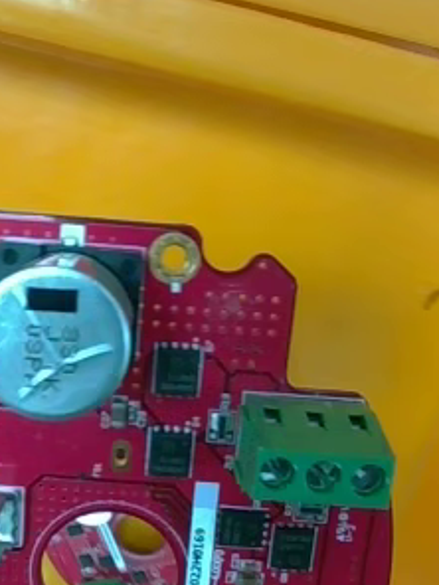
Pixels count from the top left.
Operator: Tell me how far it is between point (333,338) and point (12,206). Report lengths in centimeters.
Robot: 11.1
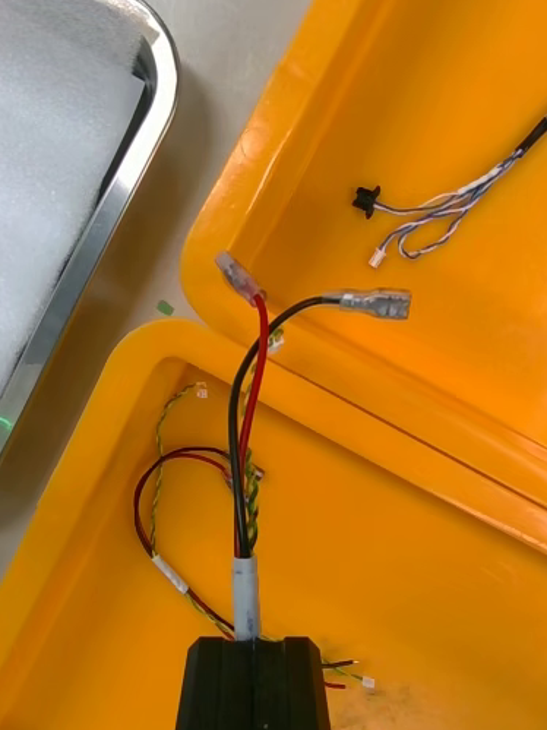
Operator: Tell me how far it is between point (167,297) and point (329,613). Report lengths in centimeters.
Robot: 17.7
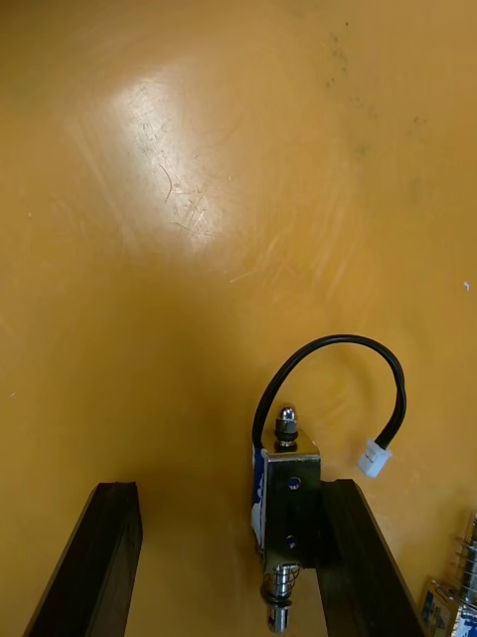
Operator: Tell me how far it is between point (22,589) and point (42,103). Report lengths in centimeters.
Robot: 12.1
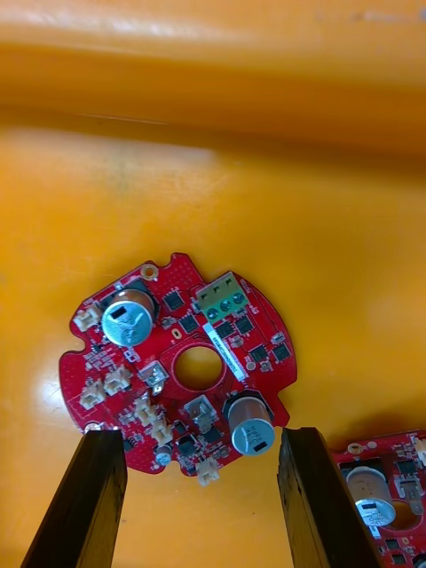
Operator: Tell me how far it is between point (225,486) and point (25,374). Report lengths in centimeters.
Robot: 10.7
